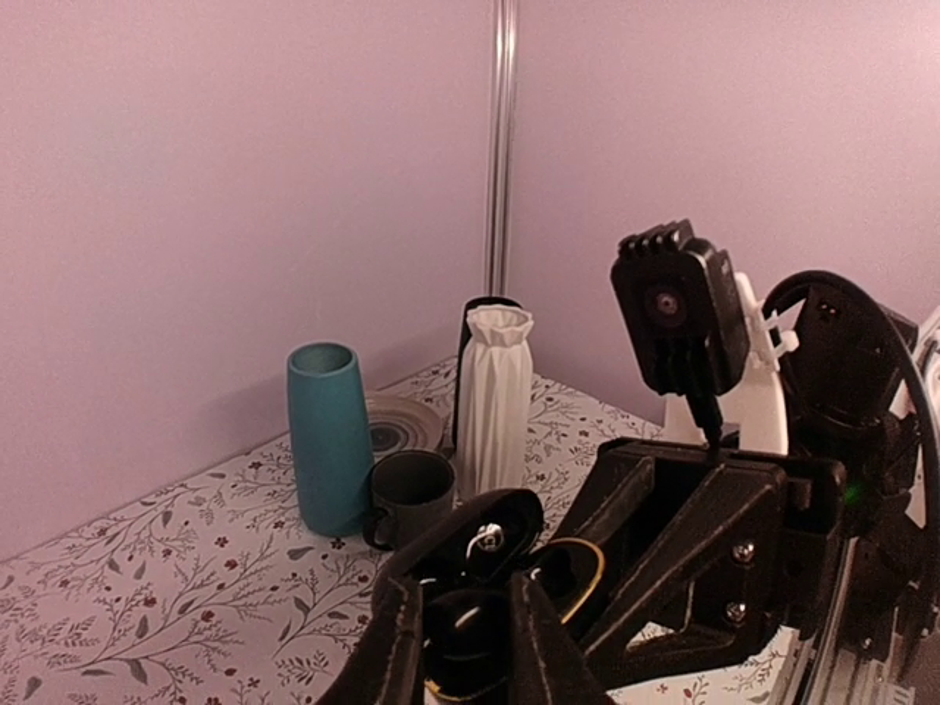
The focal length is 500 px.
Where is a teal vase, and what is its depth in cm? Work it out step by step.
Pixel: (331, 444)
Edges: (291, 444), (370, 434)
Size in pixels = √((370 − 291)² + (444 − 434)²) = 80 px
True size ≈ 8.3 cm
Distance = focal length × true size ÷ size in pixels = 500 × 8.3 ÷ 80 = 51.9 cm
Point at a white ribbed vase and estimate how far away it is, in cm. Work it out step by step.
Pixel: (497, 356)
Edges: (460, 400), (529, 405)
Size in pixels = √((529 − 460)² + (405 − 400)²) = 69 px
True size ≈ 7.6 cm
Distance = focal length × true size ÷ size in pixels = 500 × 7.6 ÷ 69 = 55.1 cm
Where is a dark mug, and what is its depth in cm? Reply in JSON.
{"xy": [413, 481], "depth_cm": 54.7}
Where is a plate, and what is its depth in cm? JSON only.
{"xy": [403, 425], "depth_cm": 73.2}
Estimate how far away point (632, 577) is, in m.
0.112
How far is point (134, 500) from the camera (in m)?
0.550
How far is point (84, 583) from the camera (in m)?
0.416
